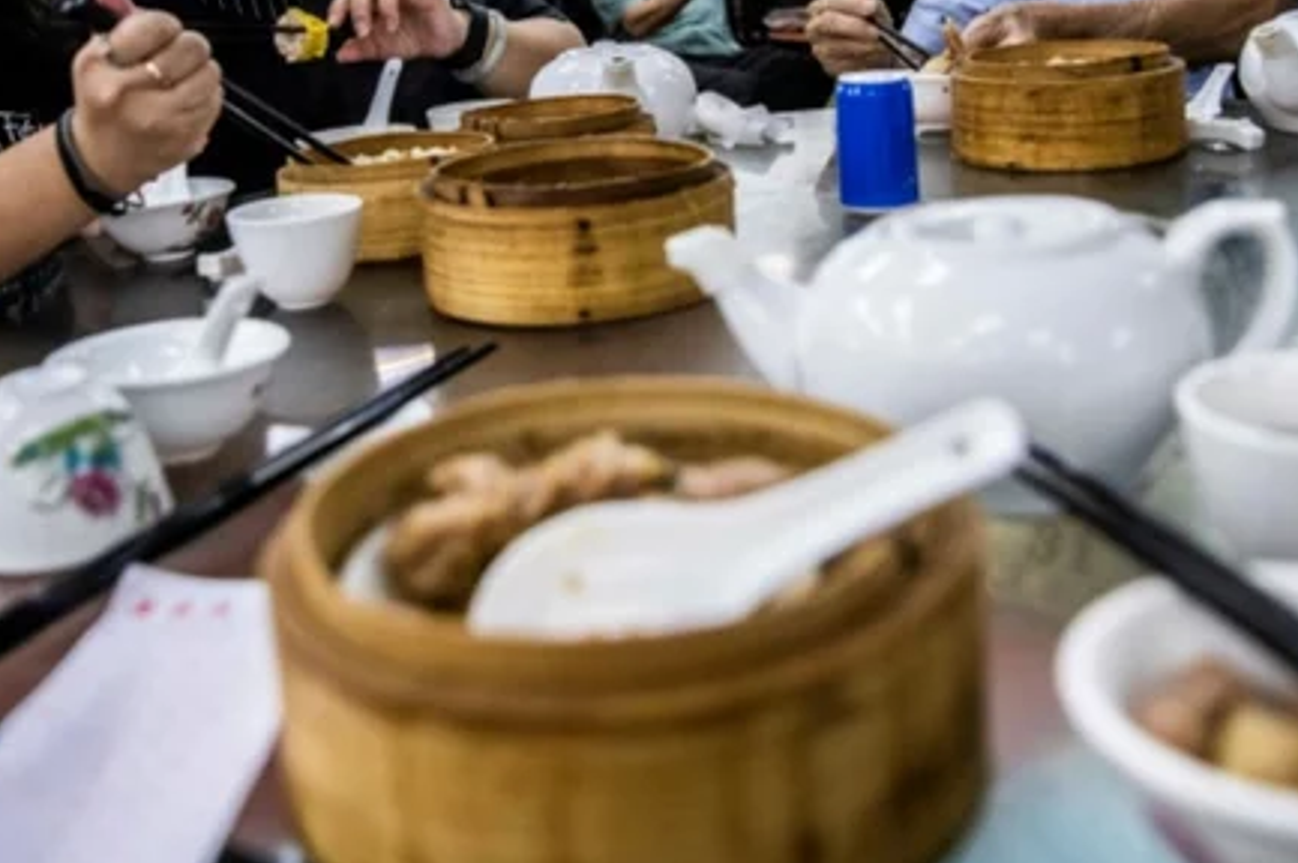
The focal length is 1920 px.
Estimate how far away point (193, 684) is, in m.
0.511
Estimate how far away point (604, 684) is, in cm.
39.9
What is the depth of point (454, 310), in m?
0.840
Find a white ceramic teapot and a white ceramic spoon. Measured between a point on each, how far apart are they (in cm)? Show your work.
White ceramic teapot: at (1005, 319), depth ≈ 56.7 cm
White ceramic spoon: at (732, 537), depth ≈ 46.1 cm
Difference in the image plane ≈ 9.9 cm
Depth difference = 56.7 - 46.1 = 10.6 cm
Distance = sqrt(difference in the image plane^2 + depth difference^2) = sqrt(9.9^2 + 10.6^2) = 14.5 cm
